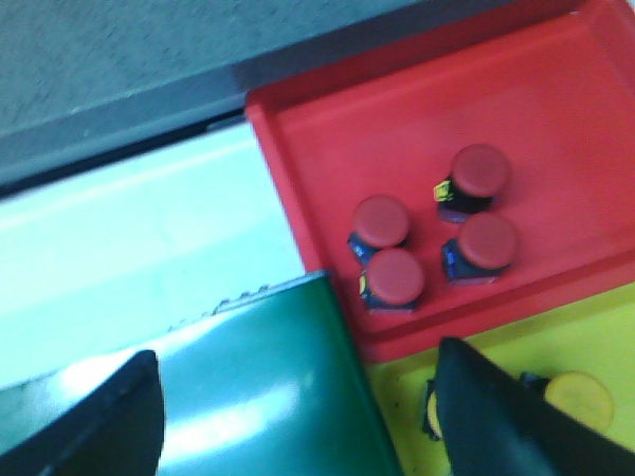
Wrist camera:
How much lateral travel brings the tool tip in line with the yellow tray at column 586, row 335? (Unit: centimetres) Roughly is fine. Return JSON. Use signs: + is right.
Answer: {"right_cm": 21}
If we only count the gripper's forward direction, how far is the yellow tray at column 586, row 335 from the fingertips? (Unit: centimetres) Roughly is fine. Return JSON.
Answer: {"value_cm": 24}
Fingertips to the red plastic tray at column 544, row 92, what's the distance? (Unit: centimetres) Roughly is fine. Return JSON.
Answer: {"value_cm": 42}
